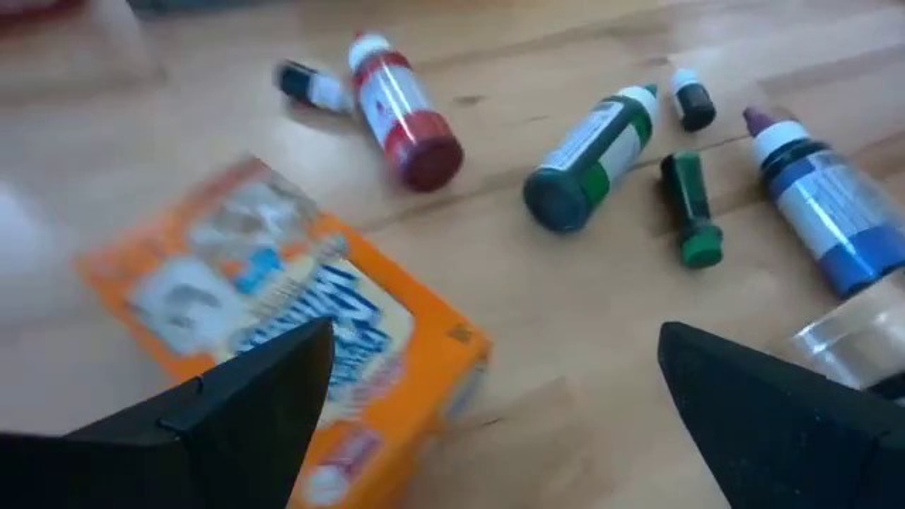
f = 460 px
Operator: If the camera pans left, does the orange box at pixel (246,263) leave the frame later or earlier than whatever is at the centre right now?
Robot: later
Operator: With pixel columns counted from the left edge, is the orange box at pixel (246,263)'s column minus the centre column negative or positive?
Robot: negative
